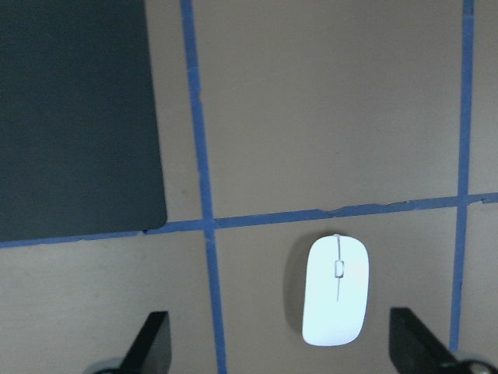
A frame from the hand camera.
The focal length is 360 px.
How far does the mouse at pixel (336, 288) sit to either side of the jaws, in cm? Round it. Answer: Right: 7 cm.
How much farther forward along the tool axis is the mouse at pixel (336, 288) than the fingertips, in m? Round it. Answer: 0.16 m.
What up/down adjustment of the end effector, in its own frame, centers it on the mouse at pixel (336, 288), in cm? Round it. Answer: Down: 5 cm.
